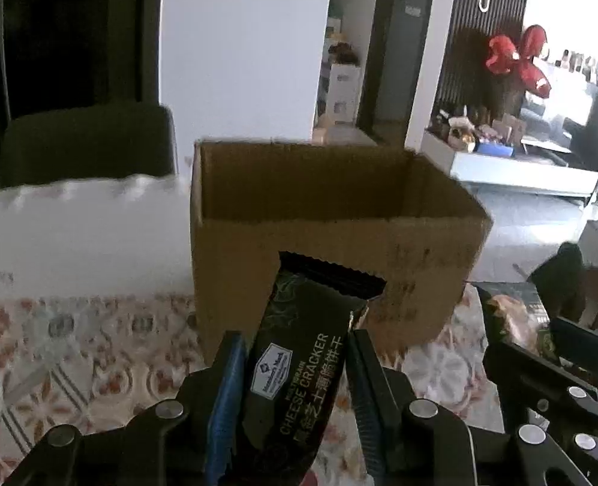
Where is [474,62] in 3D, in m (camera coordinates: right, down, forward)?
(1.214, -1.250, 2.131)

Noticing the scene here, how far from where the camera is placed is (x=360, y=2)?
3.093 metres

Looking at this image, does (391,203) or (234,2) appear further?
(234,2)

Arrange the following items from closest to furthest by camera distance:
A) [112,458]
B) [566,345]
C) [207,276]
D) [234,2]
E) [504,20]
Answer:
[112,458] → [566,345] → [207,276] → [234,2] → [504,20]

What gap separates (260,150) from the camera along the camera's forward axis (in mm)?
342

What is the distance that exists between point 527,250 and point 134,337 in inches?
91.45

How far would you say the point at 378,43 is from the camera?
3.033 meters

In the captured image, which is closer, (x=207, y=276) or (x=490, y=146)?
(x=207, y=276)

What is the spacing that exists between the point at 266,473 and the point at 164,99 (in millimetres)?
1336

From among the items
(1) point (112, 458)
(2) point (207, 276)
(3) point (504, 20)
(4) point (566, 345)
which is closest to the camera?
(1) point (112, 458)

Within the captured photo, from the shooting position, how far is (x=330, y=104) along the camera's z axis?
134.43 inches

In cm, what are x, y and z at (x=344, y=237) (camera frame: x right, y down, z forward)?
(3.0, -0.4, 24.0)

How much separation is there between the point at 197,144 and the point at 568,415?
32.9 cm

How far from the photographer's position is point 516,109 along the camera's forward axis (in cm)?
224.3

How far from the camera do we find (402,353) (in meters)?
0.342

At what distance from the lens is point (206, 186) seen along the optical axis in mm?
351

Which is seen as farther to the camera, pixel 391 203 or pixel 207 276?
pixel 391 203

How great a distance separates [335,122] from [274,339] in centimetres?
363.8

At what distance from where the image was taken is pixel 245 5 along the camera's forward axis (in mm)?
1076

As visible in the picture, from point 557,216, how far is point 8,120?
3640mm

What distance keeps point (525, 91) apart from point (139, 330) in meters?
2.800

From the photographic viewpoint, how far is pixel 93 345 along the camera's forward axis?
302mm

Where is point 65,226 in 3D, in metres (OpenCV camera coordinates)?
(-0.331, -0.024, 0.448)
